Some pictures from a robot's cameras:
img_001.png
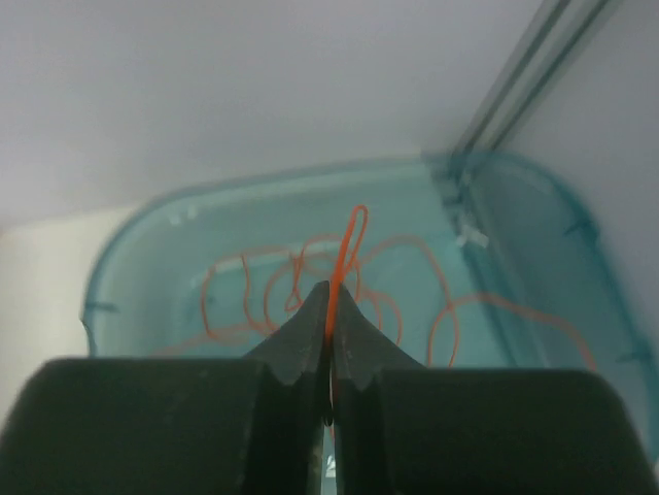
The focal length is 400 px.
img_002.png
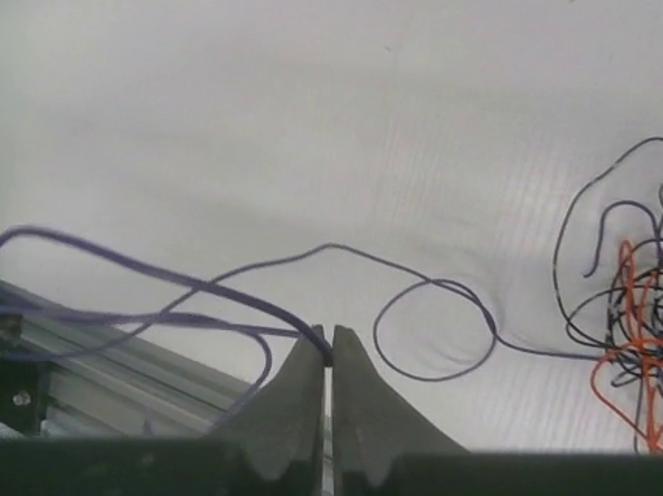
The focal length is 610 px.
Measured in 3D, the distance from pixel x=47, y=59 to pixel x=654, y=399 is 475 mm.
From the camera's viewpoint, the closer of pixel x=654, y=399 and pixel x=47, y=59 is pixel x=654, y=399.
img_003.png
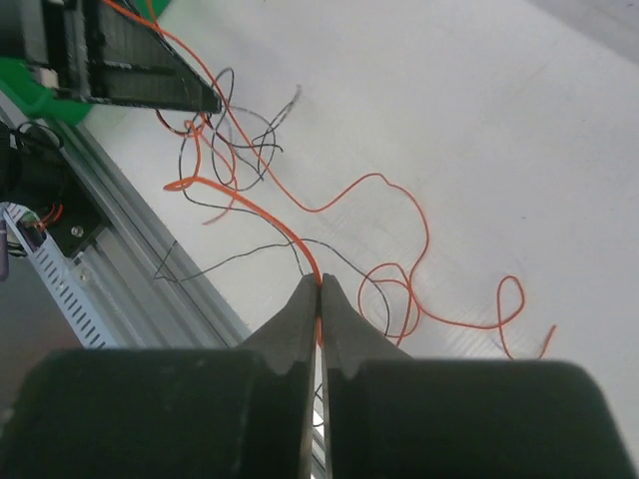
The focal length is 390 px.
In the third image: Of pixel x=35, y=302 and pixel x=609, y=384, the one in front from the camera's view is pixel x=609, y=384.
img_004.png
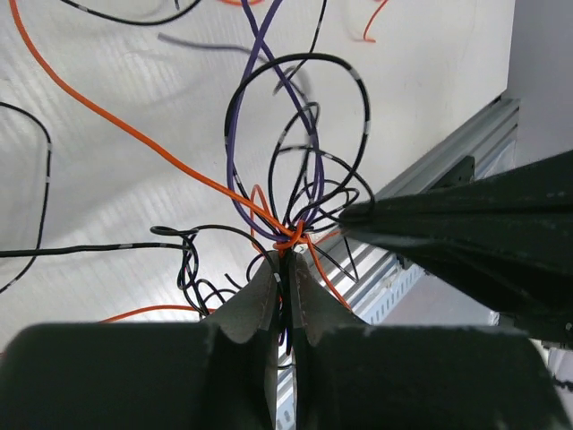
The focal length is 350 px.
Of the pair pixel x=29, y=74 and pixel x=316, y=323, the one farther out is pixel x=29, y=74.
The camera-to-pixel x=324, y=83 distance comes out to 265 mm.
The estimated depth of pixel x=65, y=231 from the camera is 168 mm.
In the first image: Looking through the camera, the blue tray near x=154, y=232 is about 296 mm away.
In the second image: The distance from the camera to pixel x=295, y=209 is 382 mm.
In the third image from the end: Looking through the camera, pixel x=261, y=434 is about 79 mm away.
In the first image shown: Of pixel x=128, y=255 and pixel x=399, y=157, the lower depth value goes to pixel x=128, y=255.
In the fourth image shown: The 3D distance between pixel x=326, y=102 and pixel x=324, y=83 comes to 14 mm.
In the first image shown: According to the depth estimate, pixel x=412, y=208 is 400 mm from the camera.
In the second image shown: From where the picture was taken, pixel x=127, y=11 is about 433 mm away.
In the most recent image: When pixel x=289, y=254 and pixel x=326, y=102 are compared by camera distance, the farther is pixel x=326, y=102.
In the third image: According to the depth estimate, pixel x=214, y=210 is 434 mm from the camera.
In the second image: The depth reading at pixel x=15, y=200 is 499 mm.
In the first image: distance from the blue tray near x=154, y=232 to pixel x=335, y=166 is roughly 176 mm
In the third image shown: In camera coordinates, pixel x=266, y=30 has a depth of 459 mm.
